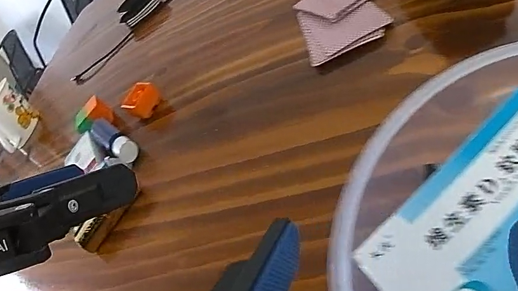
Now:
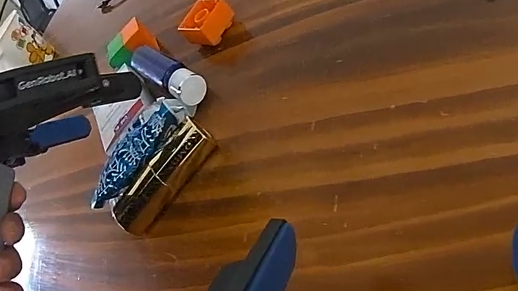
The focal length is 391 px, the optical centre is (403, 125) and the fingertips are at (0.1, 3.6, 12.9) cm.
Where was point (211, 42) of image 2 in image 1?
[144, 116]
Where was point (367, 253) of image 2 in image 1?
[207, 259]
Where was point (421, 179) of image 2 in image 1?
[245, 211]
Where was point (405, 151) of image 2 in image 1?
[240, 192]
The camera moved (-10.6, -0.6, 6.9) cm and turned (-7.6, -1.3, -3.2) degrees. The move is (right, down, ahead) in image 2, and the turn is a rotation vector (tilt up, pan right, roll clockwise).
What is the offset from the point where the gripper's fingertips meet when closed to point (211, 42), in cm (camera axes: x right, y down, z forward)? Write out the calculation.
Match in image 1: (144, 116)
Lens distortion: too large to triangulate
Estimated depth ≈ 25.3 cm
Right of the camera ≈ -13.8 cm
Down from the camera ≈ -6.0 cm
From the fingertips = (right, down, depth) − fingertips = (-13.8, -6.0, 25.3) − (0.1, 3.6, 12.9) = (-13.9, -9.6, 12.4) cm
Between the fingers? no
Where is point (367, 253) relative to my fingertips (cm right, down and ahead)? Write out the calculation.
Match in image 1: (207, 259)
Lens distortion: too large to triangulate
Estimated depth ≈ 16.2 cm
Right of the camera ≈ -1.6 cm
Down from the camera ≈ 5.5 cm
From the fingertips = (right, down, depth) − fingertips = (-1.6, 5.5, 16.2) − (0.1, 3.6, 12.9) = (-1.7, 1.9, 3.3) cm
Between the fingers? no
